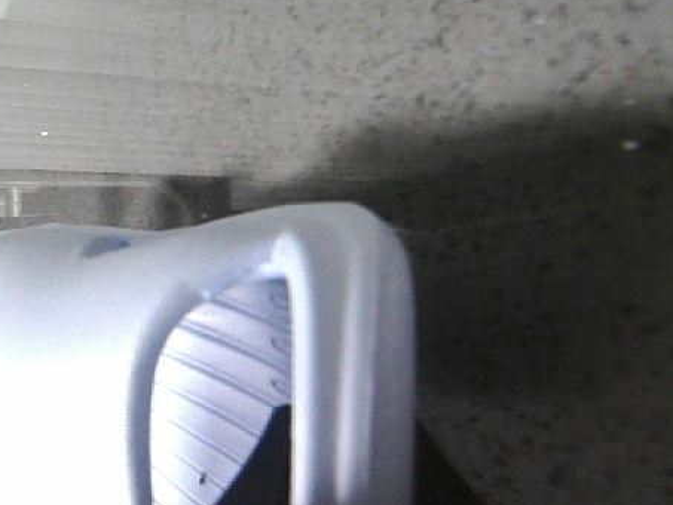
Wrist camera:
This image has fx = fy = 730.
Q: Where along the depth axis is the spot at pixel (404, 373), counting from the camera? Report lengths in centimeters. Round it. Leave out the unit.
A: 10
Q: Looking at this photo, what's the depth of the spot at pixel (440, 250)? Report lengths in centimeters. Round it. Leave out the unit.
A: 18
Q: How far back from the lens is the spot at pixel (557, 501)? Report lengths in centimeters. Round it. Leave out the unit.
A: 15
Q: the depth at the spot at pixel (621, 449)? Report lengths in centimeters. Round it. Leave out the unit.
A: 13
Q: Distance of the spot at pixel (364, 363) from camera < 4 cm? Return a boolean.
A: false
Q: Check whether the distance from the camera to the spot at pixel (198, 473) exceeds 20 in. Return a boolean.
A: false
